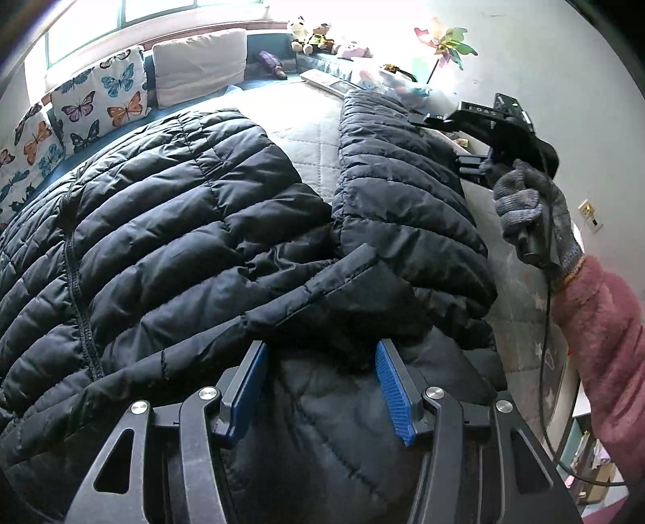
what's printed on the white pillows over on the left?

colourful butterflies

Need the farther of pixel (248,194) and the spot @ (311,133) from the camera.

The spot @ (311,133)

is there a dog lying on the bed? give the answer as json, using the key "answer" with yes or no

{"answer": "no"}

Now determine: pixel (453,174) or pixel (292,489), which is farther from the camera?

Pixel (453,174)

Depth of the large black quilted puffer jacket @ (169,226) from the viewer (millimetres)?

150mm

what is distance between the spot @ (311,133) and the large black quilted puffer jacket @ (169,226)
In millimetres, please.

227mm

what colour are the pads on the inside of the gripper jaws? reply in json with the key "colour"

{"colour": "blue"}

